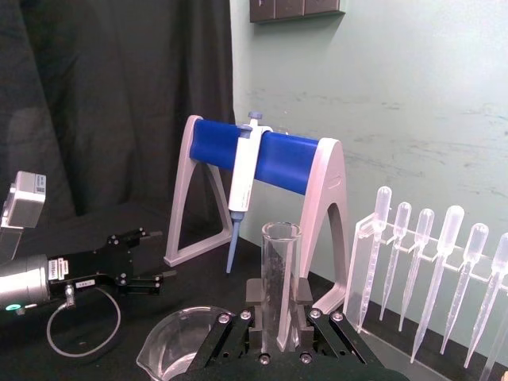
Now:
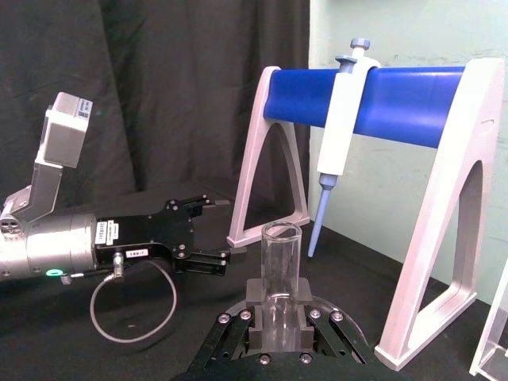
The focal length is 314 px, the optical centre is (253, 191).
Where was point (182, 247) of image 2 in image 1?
[123, 275]
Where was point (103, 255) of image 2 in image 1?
[56, 288]
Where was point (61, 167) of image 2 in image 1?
[22, 227]
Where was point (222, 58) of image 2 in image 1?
[155, 91]
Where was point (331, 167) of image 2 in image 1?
[238, 206]
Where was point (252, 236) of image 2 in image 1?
[185, 254]
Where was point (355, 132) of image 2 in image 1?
[255, 178]
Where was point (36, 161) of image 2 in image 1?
[2, 225]
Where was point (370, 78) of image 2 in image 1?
[264, 139]
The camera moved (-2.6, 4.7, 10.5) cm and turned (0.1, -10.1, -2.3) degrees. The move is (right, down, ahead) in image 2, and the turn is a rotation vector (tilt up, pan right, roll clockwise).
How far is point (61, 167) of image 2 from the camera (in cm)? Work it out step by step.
Match in image 1: (22, 227)
Lens distortion: small
Corrected for the turn = (22, 227) rotated by (-0.1, 10.1, 2.3) degrees = (97, 217)
Parallax in y = 217 - 167 = 50 px
Pixels from centre = 217 - 191 = 26 px
Depth = (focal length * move down - pixels from centre * move ahead) / parallax = (314 * 4.7 - 26 * 10.5) / 50 = (1475.8 - 273) / 50 = 1202.8 / 50 = 24.1 cm
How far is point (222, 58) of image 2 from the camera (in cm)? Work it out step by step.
Match in image 1: (155, 91)
Lens distortion: small
Corrected for the turn = (155, 91) rotated by (-0.1, 10.1, 2.3) degrees = (217, 93)
Parallax in y = 93 - 58 = 35 px
Pixels from centre = 93 - 191 = -98 px
Depth = (focal length * move down - pixels from centre * move ahead) / parallax = (314 * 4.7 - (-98) * 10.5) / 35 = (1475.8 - (-1029)) / 35 = 2504.8 / 35 = 71.6 cm
